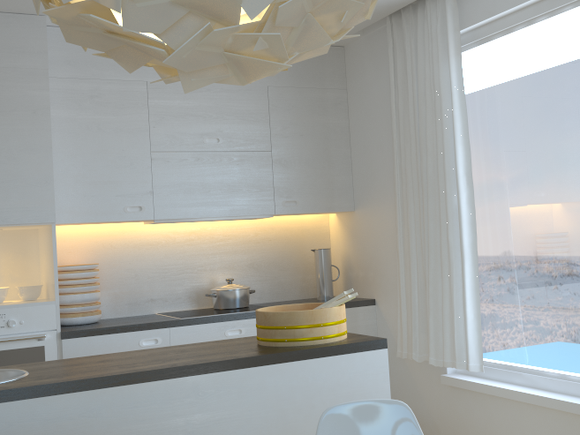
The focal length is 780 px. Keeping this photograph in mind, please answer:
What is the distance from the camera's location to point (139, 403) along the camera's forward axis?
2.70 m

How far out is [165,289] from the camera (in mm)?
5204

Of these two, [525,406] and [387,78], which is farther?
[387,78]

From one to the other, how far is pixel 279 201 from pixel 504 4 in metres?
1.96

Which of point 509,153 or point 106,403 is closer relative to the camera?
point 106,403

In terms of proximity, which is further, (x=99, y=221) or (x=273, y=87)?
(x=273, y=87)

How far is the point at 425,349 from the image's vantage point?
14.8ft

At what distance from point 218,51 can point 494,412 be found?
353cm

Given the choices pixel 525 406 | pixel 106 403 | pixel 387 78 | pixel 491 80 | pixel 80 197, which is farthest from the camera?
pixel 387 78

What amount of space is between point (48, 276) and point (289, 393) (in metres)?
2.17

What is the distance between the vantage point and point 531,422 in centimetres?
386

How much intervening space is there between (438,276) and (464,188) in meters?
0.53

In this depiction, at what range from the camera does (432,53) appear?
435 centimetres

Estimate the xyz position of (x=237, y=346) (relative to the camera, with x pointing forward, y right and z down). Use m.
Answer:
(3.21, -0.21, 0.52)

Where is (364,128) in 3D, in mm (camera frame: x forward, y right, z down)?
(5227, 499, -600)

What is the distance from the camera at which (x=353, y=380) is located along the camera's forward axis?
10.0 feet

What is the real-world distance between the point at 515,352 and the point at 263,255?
6.67 ft

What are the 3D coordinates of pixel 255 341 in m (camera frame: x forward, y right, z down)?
(3.34, -0.14, 0.53)

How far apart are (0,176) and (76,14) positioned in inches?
138

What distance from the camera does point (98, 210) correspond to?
184 inches

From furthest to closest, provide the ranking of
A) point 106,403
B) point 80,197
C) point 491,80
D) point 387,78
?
point 387,78
point 80,197
point 491,80
point 106,403

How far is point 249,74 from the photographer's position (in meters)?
1.10

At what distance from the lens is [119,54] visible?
3.62 feet
